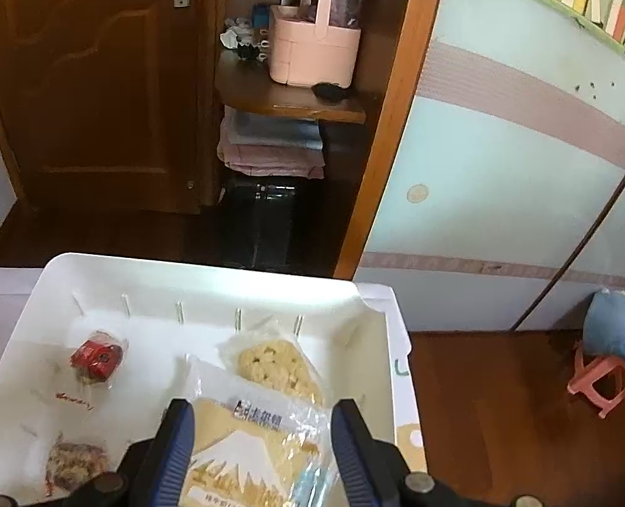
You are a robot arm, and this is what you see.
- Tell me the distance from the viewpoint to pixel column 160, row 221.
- About 143.5cm.
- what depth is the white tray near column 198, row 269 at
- About 32.8cm.
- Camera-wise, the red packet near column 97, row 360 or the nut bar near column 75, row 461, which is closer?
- The nut bar.
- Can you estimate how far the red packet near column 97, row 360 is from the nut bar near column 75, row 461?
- About 9.8cm.
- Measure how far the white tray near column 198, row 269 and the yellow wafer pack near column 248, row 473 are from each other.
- About 17.9cm.
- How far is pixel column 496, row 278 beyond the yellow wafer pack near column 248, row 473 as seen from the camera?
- About 84.1cm.
